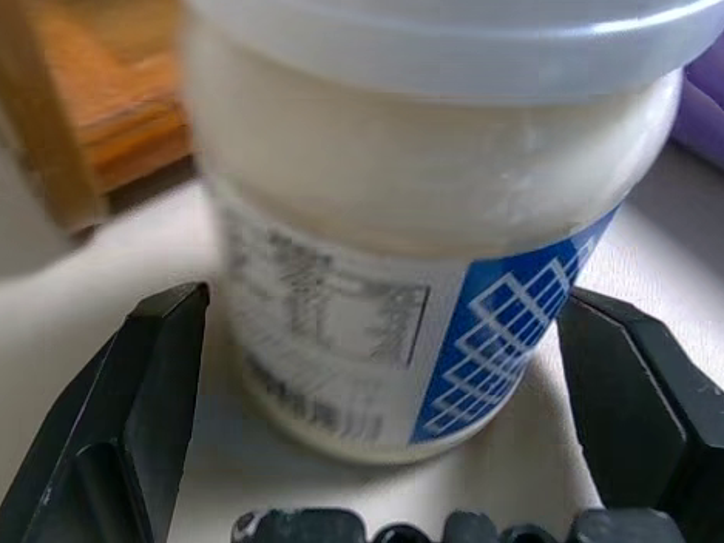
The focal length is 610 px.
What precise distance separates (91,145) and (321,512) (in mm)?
89

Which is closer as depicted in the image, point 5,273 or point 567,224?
point 567,224

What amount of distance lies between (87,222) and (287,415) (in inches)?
2.33

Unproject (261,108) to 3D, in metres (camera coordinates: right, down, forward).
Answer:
(-0.010, -0.016, 0.060)

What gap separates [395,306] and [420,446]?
0.119ft

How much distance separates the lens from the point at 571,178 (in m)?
0.062

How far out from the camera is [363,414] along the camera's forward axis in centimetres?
8.8

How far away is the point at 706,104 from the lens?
14.5cm

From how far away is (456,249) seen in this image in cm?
6.4

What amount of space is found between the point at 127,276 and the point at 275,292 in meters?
0.063

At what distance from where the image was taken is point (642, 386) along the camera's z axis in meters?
0.080

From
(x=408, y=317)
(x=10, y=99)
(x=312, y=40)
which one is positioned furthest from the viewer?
(x=10, y=99)

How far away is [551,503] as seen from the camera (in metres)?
0.104

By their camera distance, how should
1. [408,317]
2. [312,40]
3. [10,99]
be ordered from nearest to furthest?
[312,40], [408,317], [10,99]

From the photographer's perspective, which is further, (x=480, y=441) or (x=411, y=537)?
(x=480, y=441)

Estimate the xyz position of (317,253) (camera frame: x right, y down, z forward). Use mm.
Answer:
(-5, -2, 67)

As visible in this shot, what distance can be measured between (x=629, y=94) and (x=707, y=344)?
8.7 centimetres

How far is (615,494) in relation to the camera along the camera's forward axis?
86mm

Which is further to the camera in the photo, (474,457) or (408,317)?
(474,457)

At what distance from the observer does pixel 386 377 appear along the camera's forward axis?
8.1cm

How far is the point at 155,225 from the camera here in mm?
133

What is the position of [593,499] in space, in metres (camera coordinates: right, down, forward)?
(0.040, 0.039, 0.105)

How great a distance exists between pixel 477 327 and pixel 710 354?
77mm
